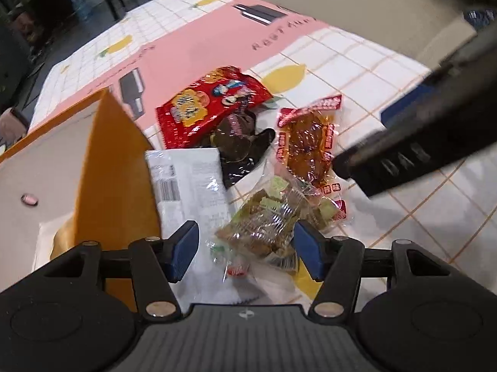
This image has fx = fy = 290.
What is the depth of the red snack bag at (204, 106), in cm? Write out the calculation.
Real size ≈ 11.5 cm
Endpoints: (162, 133), (253, 77)
Size in the image = √((253 - 162)² + (133 - 77)²) = 107 px
Depth = focal length × real size / size in the image = 290 × 11.5 / 107 = 31.2 cm
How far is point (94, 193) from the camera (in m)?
0.139
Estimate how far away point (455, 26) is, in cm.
31.0
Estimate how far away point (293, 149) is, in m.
0.238
